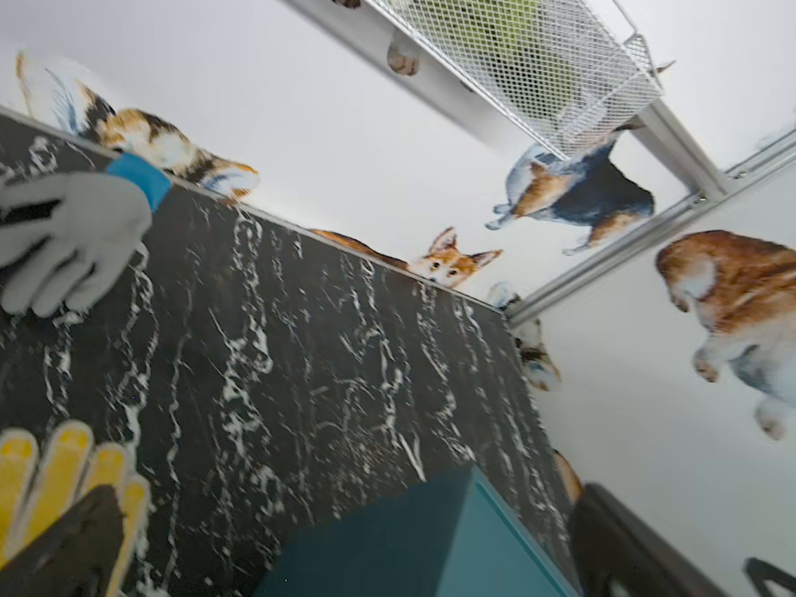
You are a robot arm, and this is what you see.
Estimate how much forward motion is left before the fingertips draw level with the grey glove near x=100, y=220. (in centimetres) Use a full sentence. The axial distance from the jaws to the grey glove near x=100, y=220 is 35.1 cm.
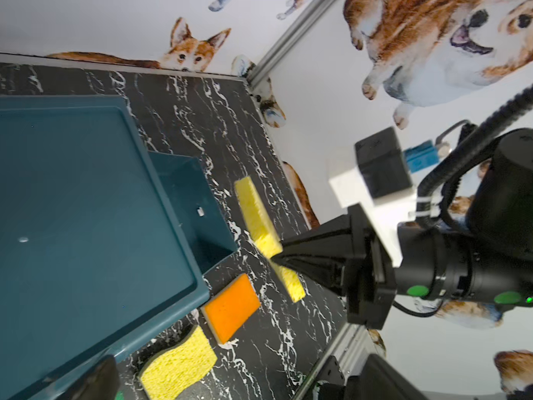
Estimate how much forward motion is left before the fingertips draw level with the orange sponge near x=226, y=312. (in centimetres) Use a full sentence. The axial distance from the jaws to the orange sponge near x=226, y=312 is 28.4 cm.
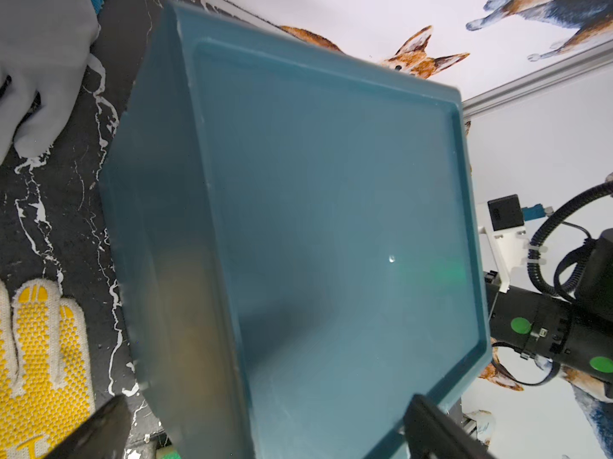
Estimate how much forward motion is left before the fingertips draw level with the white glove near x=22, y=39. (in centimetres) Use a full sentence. The axial distance from the jaws to the white glove near x=22, y=39 is 19.9 cm.
